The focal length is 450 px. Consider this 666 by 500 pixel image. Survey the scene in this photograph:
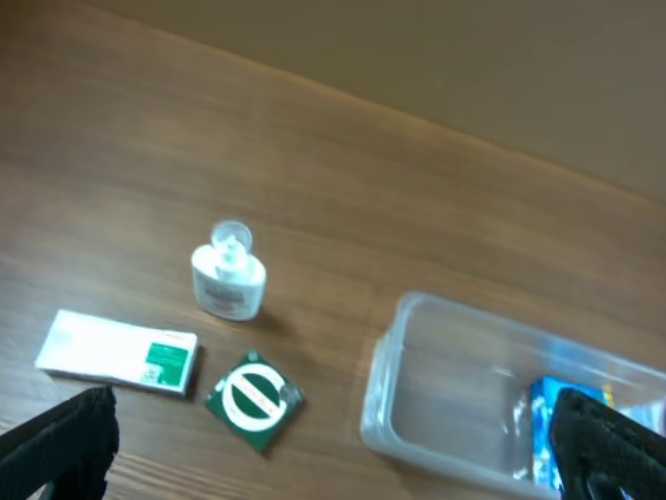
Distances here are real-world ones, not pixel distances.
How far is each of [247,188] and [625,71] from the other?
0.470 metres

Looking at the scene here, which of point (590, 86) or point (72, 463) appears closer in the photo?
point (72, 463)

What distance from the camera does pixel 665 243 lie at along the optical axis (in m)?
0.638

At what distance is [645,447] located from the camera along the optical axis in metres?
0.067

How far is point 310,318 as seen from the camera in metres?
0.466

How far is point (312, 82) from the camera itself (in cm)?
63.4

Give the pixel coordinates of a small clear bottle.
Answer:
(226, 274)

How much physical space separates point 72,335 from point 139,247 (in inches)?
4.35

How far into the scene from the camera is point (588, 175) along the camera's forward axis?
671 mm

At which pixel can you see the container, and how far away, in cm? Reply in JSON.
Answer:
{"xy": [447, 404], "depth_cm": 45.5}

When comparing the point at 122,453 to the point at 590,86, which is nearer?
the point at 122,453

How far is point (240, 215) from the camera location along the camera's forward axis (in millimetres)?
507

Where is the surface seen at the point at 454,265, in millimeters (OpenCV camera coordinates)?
(145, 19, 538)

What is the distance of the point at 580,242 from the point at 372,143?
1.020 ft

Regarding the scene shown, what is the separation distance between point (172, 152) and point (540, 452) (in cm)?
50.5

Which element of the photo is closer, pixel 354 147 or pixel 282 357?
pixel 282 357

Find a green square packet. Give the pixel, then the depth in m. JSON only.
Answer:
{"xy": [253, 402], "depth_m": 0.391}

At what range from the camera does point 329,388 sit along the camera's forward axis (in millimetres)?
437

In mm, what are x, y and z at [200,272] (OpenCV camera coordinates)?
(-108, 19, 368)

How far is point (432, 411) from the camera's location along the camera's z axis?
447 mm
